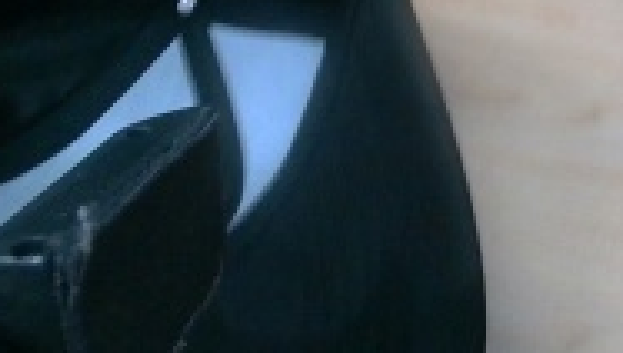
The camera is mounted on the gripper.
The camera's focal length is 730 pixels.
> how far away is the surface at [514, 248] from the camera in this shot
The z-distance from the camera to the surface at [514, 248] is 239mm.
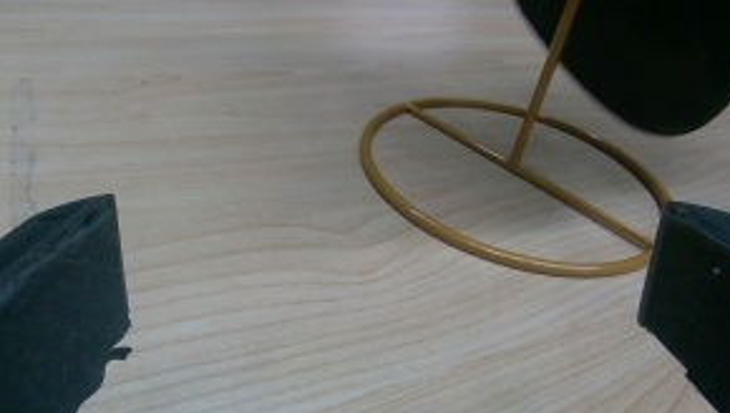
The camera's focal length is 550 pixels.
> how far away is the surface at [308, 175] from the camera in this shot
The z-distance from the camera to the surface at [308, 175] is 256mm.
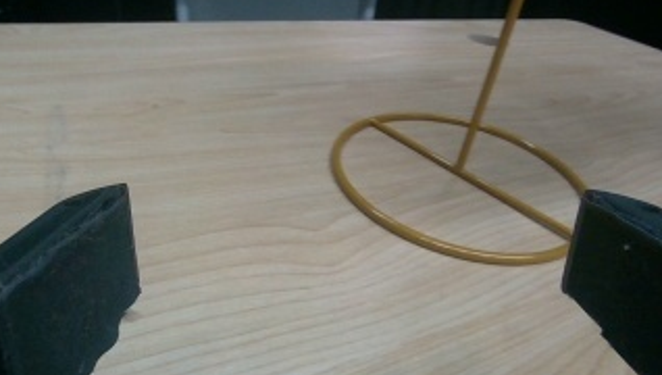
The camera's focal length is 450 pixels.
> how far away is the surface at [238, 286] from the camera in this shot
The z-distance from the camera to the surface at [238, 286] is 190mm.
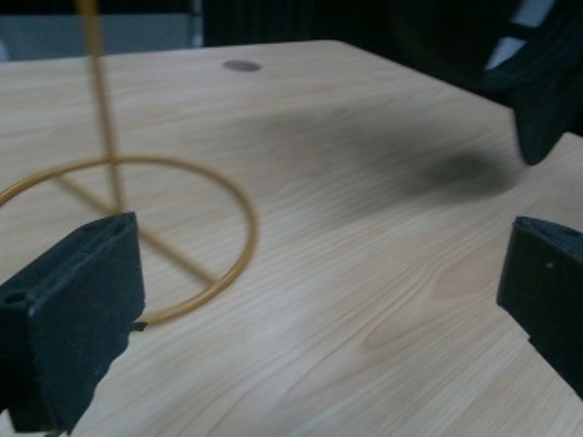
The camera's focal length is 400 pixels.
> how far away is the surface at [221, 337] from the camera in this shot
The z-distance from the camera to the surface at [221, 337] is 179mm.
